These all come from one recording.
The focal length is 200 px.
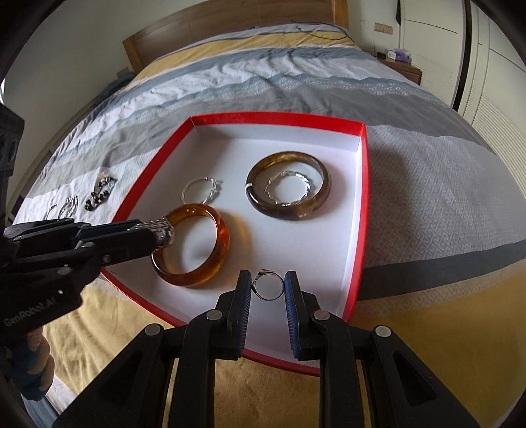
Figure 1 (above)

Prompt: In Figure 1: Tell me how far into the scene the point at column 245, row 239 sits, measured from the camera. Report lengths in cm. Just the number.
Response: 16.2

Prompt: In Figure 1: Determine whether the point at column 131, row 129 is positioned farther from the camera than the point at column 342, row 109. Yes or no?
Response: yes

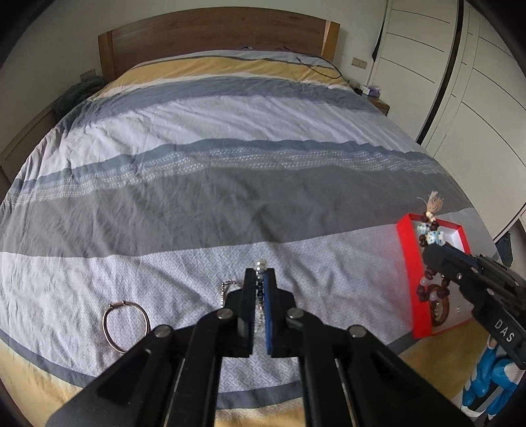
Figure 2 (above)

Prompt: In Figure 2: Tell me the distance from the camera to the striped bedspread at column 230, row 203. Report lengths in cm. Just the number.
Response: 30.0

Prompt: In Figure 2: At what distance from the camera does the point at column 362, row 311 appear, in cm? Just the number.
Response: 22.0

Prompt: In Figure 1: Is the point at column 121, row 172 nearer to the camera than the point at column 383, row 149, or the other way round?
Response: point at column 383, row 149

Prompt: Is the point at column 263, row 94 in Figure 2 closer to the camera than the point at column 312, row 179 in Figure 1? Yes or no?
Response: no

